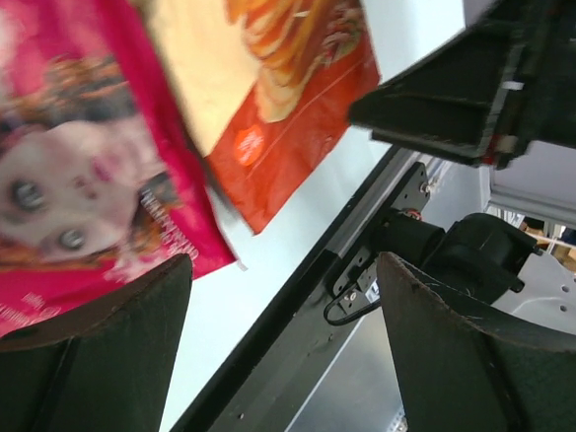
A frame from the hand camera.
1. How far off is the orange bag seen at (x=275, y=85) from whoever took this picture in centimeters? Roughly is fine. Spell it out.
twenty-four centimetres
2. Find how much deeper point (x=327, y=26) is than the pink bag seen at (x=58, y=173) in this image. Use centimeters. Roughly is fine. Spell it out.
eleven centimetres
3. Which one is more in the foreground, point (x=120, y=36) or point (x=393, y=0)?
point (x=120, y=36)
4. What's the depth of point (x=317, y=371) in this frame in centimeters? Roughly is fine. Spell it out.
forty-five centimetres
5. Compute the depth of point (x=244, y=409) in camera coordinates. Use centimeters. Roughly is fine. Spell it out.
thirty-eight centimetres
